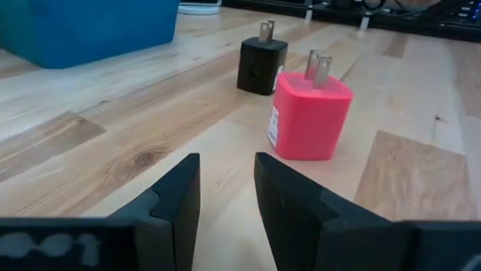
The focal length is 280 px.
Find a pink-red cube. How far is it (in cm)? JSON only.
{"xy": [306, 118], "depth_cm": 14.9}
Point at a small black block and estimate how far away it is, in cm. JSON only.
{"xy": [262, 64], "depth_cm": 22.2}
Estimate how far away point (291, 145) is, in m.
0.16
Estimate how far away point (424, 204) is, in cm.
13.6
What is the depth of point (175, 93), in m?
0.22
